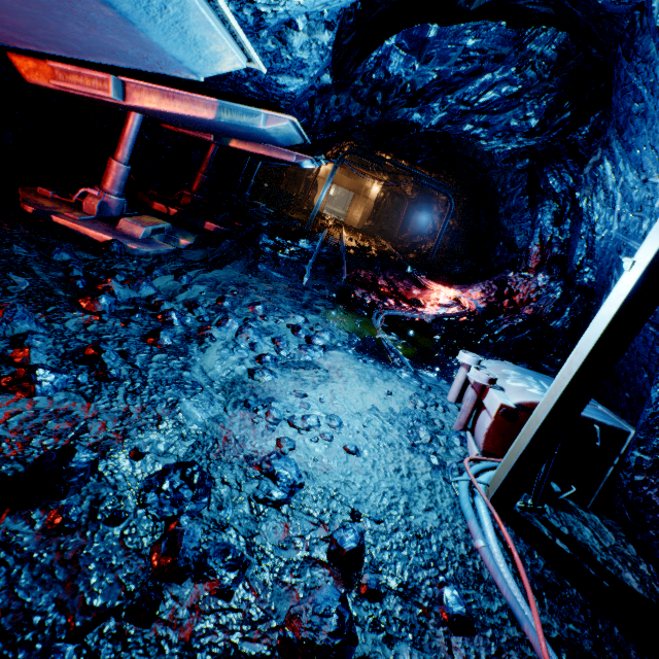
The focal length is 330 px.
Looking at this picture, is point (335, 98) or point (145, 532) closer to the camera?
point (145, 532)

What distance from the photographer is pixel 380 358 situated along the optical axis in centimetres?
478

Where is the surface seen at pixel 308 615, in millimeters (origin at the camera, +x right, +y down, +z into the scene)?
(-91, 1235, 1424)

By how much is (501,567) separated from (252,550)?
156cm

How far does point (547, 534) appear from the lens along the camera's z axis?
2.54 m

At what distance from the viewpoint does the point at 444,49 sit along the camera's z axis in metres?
4.52

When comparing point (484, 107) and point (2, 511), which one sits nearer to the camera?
point (2, 511)

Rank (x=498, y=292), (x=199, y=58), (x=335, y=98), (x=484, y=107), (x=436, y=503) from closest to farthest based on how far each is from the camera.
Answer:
(x=199, y=58) → (x=436, y=503) → (x=484, y=107) → (x=335, y=98) → (x=498, y=292)

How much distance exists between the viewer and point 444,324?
7.12 meters

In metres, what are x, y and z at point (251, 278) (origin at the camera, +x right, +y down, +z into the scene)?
(-1.28, -0.84, 5.45)

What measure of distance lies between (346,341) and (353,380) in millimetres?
1248

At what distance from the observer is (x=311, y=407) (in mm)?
2863

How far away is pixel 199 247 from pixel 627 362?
6.28 meters

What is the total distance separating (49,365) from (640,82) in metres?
5.23

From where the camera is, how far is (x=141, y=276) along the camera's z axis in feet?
11.8

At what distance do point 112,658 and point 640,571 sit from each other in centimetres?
352

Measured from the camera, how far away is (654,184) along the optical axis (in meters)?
3.03

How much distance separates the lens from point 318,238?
1262cm

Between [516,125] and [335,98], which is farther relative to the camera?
[335,98]

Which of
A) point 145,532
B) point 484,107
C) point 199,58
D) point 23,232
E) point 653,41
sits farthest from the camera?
point 484,107

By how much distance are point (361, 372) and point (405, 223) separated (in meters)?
22.5

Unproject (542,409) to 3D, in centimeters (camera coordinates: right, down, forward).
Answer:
(148, 56, 229)

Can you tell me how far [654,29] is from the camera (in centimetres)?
265
